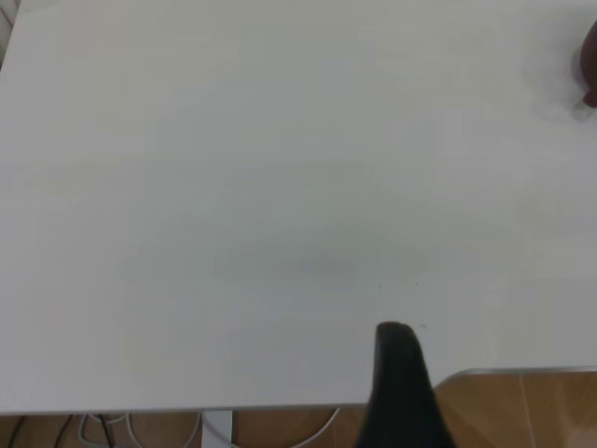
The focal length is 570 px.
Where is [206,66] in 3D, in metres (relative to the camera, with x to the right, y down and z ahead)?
(-0.104, -0.175, 0.609)

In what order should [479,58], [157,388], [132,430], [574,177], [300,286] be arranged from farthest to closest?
1. [132,430]
2. [479,58]
3. [574,177]
4. [300,286]
5. [157,388]

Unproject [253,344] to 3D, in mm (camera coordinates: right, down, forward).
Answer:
(-43, 96, 479)

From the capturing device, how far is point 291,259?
1.678 ft

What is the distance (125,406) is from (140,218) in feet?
0.55

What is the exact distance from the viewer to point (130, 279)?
50.8 cm

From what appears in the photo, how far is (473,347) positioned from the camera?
472mm

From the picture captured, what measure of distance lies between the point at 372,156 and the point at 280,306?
175 mm

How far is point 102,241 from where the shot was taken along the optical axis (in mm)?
525

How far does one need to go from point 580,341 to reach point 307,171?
279 millimetres

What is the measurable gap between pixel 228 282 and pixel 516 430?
1.04 meters

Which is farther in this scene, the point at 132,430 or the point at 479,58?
the point at 132,430

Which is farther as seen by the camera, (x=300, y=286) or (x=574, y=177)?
(x=574, y=177)

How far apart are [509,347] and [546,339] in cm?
3.1

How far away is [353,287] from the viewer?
0.50m

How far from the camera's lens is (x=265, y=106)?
0.58 metres

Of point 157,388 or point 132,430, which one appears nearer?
point 157,388

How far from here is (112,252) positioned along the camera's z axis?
52.0 centimetres

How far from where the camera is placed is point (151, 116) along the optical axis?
584 millimetres

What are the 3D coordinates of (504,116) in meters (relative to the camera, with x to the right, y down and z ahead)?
(0.197, -0.114, 0.569)

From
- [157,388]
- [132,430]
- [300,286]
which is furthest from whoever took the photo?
[132,430]

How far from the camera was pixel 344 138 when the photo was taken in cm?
56.5

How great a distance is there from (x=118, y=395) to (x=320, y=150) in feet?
0.94
